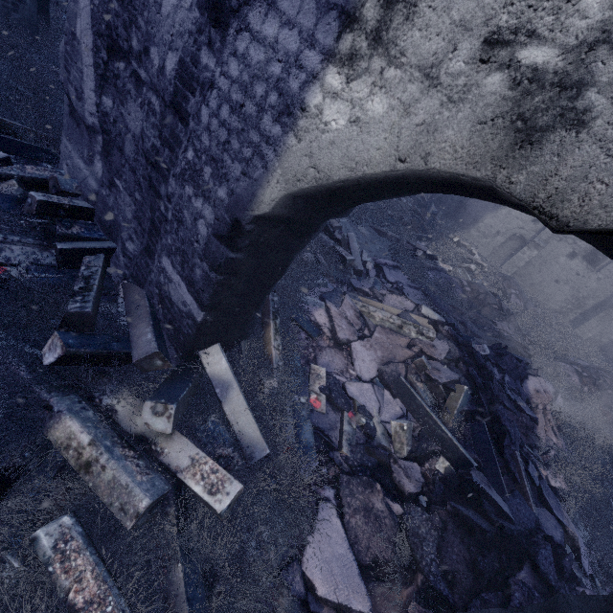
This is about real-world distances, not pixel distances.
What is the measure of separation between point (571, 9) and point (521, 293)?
46.5 ft

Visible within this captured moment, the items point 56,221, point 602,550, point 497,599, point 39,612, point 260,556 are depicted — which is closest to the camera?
point 39,612

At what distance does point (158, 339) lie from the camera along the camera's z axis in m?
2.58

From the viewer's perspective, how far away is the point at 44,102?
15.9ft

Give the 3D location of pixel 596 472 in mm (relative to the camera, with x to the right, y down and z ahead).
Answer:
(5295, 3037, 5602)

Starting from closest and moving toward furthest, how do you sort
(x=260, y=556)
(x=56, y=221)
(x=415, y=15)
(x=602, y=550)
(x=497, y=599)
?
1. (x=415, y=15)
2. (x=260, y=556)
3. (x=497, y=599)
4. (x=56, y=221)
5. (x=602, y=550)

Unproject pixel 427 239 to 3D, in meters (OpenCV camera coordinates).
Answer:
(4.51, -2.48, 11.41)

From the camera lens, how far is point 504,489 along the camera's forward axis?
3.87 metres

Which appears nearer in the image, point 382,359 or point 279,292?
point 279,292

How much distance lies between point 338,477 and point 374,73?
338 cm

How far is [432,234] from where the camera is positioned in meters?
12.2

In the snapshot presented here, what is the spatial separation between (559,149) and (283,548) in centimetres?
286

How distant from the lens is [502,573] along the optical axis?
2.88m

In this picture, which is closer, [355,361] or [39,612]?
[39,612]

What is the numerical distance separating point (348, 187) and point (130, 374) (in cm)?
240

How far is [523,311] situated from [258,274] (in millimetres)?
11942

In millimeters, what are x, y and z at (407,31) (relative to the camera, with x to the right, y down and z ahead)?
(394, -1075, 1196)

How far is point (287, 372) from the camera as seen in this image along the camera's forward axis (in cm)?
380

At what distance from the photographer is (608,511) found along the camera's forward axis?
5.04 m

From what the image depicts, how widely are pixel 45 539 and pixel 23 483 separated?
1.71 ft

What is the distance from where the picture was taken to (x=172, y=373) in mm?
2707

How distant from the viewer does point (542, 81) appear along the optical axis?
0.97 metres

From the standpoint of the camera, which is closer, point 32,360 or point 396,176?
point 396,176
